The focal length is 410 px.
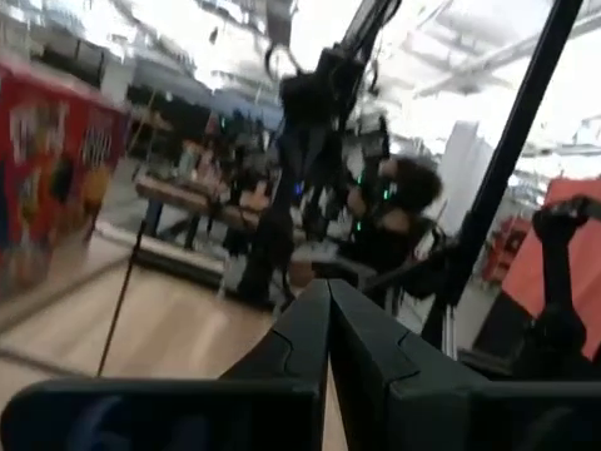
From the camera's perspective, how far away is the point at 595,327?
2773mm

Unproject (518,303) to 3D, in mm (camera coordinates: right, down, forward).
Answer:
(1865, 669, 3469)

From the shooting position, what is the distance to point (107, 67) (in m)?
5.014

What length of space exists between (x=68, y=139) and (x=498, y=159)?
2.422 feet

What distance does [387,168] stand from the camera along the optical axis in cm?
197.9

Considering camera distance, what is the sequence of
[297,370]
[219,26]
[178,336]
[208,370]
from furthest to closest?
1. [219,26]
2. [178,336]
3. [208,370]
4. [297,370]

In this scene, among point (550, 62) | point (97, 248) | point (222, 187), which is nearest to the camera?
point (97, 248)

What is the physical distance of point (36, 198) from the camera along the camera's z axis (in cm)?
22.5

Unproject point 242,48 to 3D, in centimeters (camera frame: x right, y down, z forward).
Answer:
(-73.6, -223.4, 511.1)

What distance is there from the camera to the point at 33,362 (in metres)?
0.403

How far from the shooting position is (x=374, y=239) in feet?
6.895

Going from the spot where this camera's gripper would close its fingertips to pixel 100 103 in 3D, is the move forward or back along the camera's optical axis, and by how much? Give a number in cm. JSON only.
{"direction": "forward", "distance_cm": 17.5}

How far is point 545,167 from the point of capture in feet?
14.587

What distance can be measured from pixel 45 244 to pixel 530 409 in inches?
11.18

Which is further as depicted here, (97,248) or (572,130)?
(572,130)

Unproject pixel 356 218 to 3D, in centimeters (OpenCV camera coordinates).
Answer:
(28.8, -3.5, 211.7)

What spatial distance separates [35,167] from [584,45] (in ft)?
15.386

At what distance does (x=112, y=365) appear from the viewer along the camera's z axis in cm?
44.4

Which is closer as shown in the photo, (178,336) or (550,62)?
(178,336)

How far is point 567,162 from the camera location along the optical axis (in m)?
4.355

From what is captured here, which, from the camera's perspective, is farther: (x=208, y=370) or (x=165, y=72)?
(x=165, y=72)

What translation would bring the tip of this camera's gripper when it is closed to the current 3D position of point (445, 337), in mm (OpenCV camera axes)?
(263, 190, 652)

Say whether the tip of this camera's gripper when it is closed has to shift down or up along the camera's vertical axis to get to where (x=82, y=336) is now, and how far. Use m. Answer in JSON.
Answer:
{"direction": "down", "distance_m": 0.113}

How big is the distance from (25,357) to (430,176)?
1891mm

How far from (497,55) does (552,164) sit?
4.317ft

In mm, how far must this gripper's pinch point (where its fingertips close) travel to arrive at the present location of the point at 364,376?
39

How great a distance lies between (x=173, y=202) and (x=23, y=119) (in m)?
1.644
